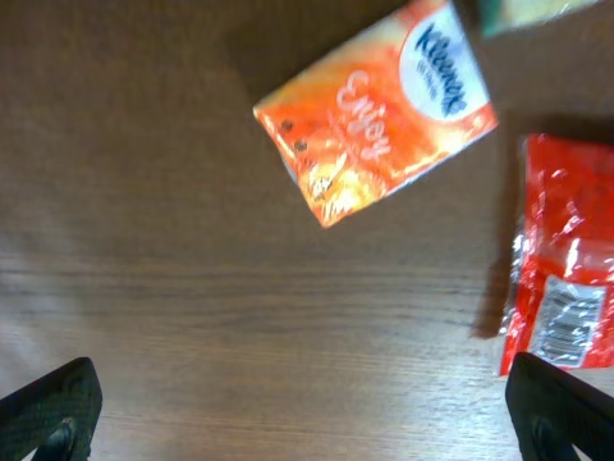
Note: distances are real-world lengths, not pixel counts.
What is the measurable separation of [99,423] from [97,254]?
9.9 centimetres

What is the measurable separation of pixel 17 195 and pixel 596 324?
0.841 feet

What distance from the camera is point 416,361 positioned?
211 mm

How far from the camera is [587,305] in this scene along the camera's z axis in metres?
0.173

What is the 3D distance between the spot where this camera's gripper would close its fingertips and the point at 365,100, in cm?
9.3

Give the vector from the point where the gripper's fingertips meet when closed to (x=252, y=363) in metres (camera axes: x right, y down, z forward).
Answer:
(-0.027, 0.033, 0.115)

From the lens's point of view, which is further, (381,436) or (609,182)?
(381,436)

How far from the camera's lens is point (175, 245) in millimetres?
189

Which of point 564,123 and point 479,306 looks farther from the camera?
point 479,306

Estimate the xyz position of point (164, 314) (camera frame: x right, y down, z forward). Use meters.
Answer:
(-0.069, 0.040, 0.200)

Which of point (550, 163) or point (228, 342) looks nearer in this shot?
point (550, 163)

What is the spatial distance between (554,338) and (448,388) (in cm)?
6.1

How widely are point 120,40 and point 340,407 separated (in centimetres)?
20.0

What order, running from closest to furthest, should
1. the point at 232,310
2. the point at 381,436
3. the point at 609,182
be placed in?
the point at 609,182 → the point at 232,310 → the point at 381,436

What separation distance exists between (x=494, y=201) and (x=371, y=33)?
9.4cm

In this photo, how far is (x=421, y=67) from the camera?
0.464 ft

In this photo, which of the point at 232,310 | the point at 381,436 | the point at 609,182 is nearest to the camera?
the point at 609,182

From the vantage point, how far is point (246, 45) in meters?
0.162

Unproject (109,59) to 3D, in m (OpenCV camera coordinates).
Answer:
(-0.078, -0.068, 0.163)

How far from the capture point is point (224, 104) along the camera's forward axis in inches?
6.67

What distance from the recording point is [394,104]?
145 millimetres

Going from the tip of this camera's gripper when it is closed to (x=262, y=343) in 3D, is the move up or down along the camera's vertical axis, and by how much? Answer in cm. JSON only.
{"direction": "down", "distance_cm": 2.2}

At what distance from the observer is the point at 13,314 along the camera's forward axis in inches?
7.83

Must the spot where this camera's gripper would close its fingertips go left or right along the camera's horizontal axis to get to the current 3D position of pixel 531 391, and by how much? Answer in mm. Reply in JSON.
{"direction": "right", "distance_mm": 48}

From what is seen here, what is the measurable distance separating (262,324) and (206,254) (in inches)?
1.75

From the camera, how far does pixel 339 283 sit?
0.196m

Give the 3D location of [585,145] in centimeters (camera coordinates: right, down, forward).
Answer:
(11.3, -3.5, 16.7)
